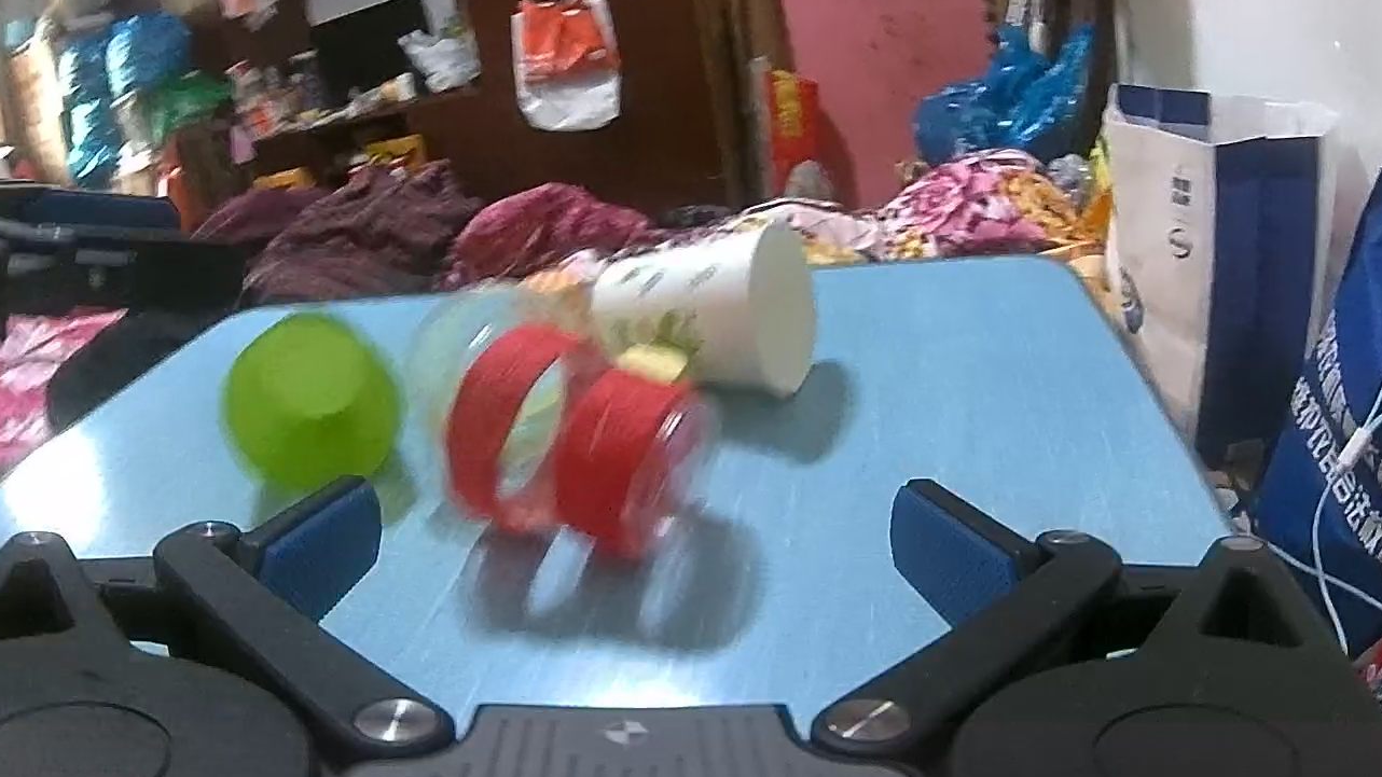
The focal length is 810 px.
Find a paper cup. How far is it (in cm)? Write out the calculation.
Location: (733, 320)
Edge pixels: (687, 244), (720, 388)
Size in the image = √((720 - 687)² + (388 - 244)²) = 148 px
Real size ≈ 5.9 cm
Depth = focal length · real size / size in the image = 810 · 5.9 / 148 = 32.3 cm
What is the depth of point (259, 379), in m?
0.296
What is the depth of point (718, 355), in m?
0.310
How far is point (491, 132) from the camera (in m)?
2.689
